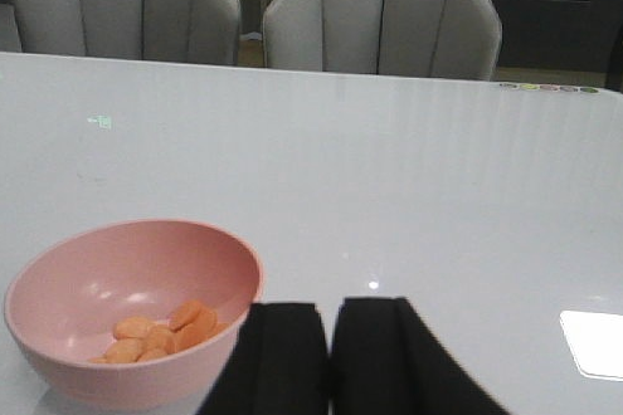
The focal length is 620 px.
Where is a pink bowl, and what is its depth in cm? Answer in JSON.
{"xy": [112, 273], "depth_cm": 38.7}
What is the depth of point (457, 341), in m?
0.390
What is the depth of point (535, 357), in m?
0.380
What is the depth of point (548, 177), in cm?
61.4
